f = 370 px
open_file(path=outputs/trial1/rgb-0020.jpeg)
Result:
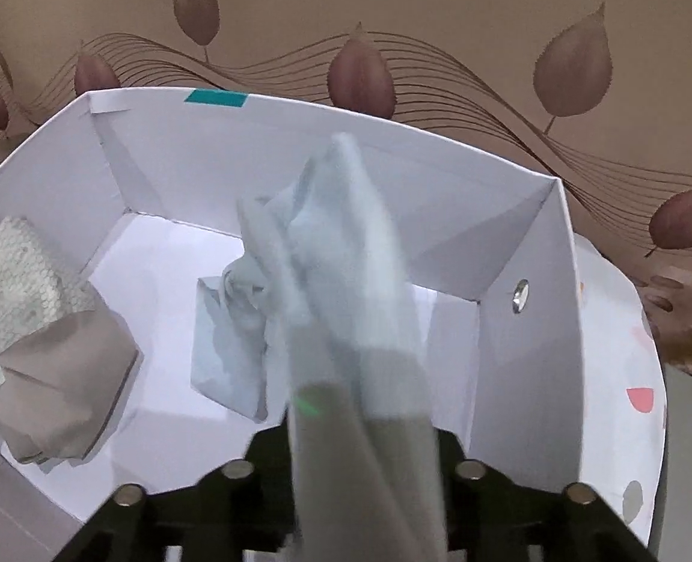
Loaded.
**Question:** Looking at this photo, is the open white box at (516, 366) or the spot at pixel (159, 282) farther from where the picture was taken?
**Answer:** Of the open white box at (516, 366) and the spot at pixel (159, 282), the more remote from the camera is the spot at pixel (159, 282).

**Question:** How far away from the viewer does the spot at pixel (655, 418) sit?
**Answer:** Seen from the camera, the spot at pixel (655, 418) lies at a depth of 19.9 centimetres.

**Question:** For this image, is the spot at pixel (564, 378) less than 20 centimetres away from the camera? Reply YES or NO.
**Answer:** YES.

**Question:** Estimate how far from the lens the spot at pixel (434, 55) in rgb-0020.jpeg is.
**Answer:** Relative to the camera, the spot at pixel (434, 55) in rgb-0020.jpeg sits at a depth of 22.2 centimetres.

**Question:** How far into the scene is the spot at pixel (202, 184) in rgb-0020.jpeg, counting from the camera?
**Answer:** The camera is separated from the spot at pixel (202, 184) in rgb-0020.jpeg by 22.6 centimetres.

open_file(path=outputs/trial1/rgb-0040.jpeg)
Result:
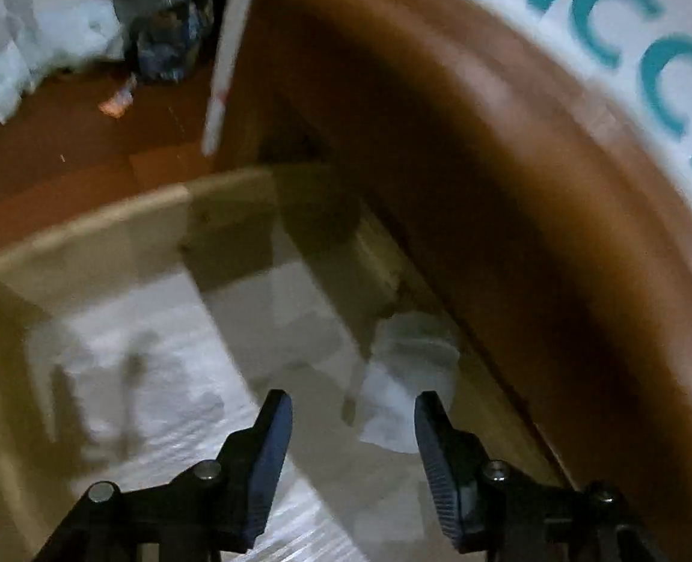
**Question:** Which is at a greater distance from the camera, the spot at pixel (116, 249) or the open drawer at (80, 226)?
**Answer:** Checking the spot at pixel (116, 249) against the open drawer at (80, 226), the farther from the camera turns out to be the spot at pixel (116, 249).

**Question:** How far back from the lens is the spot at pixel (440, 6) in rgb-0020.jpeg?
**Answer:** The spot at pixel (440, 6) in rgb-0020.jpeg has a depth from the camera of 18.7 centimetres.

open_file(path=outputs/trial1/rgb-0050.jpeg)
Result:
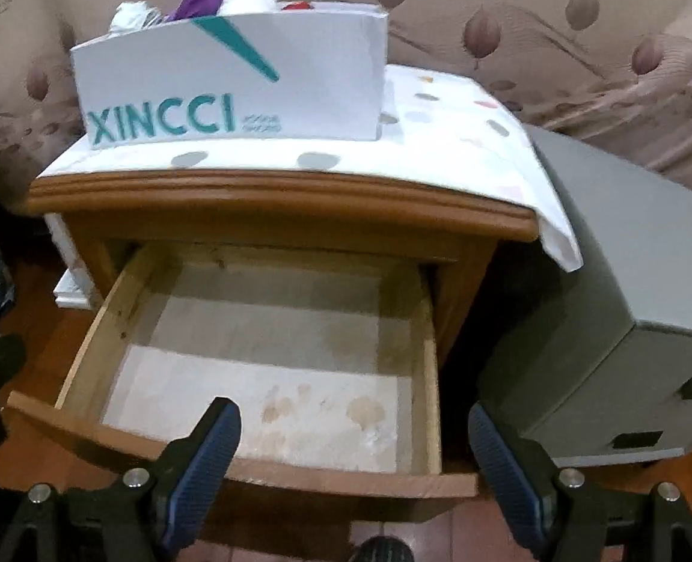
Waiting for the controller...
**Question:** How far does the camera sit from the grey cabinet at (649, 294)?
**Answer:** The grey cabinet at (649, 294) has a depth from the camera of 23.8 centimetres.

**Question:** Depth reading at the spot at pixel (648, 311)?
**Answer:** The spot at pixel (648, 311) lies at roughly 22.5 centimetres from the camera.

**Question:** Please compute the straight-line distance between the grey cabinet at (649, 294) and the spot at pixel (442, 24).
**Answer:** In the real scene, the grey cabinet at (649, 294) and the spot at pixel (442, 24) are separated by 48.0 centimetres, point to point.

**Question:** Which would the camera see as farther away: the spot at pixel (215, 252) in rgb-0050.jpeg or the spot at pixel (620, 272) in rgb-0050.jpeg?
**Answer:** Between the spot at pixel (215, 252) in rgb-0050.jpeg and the spot at pixel (620, 272) in rgb-0050.jpeg, the one lying at greater depth is the spot at pixel (215, 252) in rgb-0050.jpeg.

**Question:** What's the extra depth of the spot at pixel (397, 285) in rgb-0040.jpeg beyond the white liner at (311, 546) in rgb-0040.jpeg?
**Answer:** Taking the white liner at (311, 546) in rgb-0040.jpeg as the reference, the spot at pixel (397, 285) in rgb-0040.jpeg is farther away by 12.1 centimetres.

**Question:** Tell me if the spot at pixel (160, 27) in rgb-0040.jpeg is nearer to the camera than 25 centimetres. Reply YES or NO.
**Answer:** NO.

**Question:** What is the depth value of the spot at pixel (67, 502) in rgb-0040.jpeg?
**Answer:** The camera sees the spot at pixel (67, 502) in rgb-0040.jpeg at a depth of 13.6 centimetres.

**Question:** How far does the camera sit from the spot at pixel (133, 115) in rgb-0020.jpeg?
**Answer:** From the lens, the spot at pixel (133, 115) in rgb-0020.jpeg is about 19.1 centimetres away.

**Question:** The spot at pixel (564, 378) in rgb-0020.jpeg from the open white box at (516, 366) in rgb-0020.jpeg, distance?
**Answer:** The estimated distance from the open white box at (516, 366) in rgb-0020.jpeg to the spot at pixel (564, 378) in rgb-0020.jpeg is 4.8 centimetres.

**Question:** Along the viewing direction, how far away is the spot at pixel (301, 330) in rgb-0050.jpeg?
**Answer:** The spot at pixel (301, 330) in rgb-0050.jpeg is at a depth of 43.3 centimetres.

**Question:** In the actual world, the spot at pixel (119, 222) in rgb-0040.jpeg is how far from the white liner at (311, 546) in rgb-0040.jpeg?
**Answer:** Measured point to point, the spot at pixel (119, 222) in rgb-0040.jpeg and the white liner at (311, 546) in rgb-0040.jpeg are 21.4 centimetres apart.

